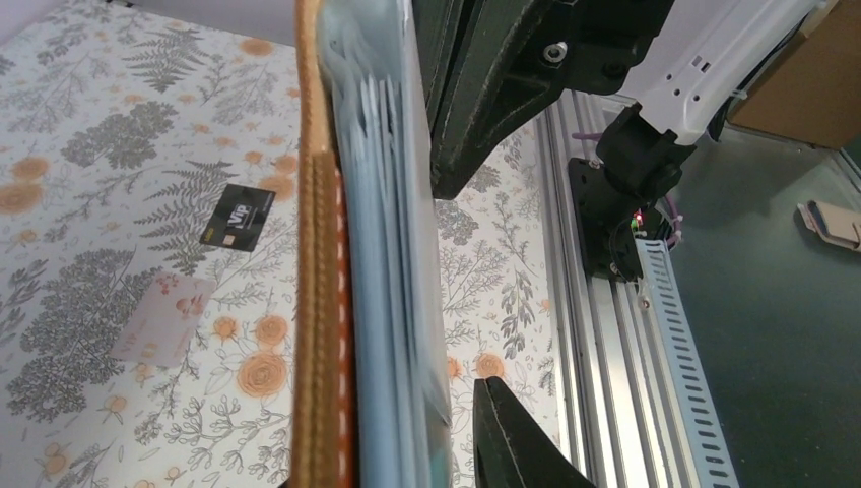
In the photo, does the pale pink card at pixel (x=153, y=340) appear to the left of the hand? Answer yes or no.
yes
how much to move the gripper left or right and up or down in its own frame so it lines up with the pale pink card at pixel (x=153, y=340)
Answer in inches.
9.4 inches to the left, 6.2 inches down
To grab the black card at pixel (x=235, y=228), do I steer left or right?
left
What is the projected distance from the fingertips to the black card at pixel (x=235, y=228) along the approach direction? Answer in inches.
13.4 inches
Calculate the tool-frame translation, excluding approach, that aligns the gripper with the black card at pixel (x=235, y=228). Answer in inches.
8.2 inches to the left, 4.1 inches down
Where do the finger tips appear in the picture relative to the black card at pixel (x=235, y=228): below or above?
below
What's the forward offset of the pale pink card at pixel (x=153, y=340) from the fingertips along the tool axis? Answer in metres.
0.223 metres
